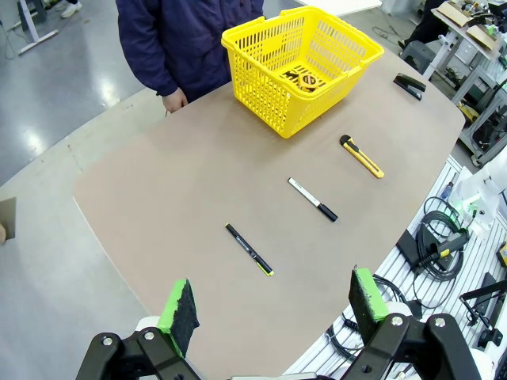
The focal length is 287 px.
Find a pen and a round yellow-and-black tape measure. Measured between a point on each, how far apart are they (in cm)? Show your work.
Pen: pixel (249, 249), depth: about 54.6 cm
Round yellow-and-black tape measure: pixel (303, 78), depth: about 77.5 cm
Difference in the image plane: about 46.6 cm
Depth difference = 77.5 - 54.6 = 22.9 cm
Total distance = sqrt(difference in the image plane^2 + depth difference^2) = sqrt(46.6^2 + 22.9^2) = 51.9 cm
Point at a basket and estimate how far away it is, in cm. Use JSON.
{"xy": [348, 55], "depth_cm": 70.1}
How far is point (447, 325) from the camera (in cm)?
8.0
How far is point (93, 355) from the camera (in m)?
0.078
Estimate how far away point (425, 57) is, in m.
2.030
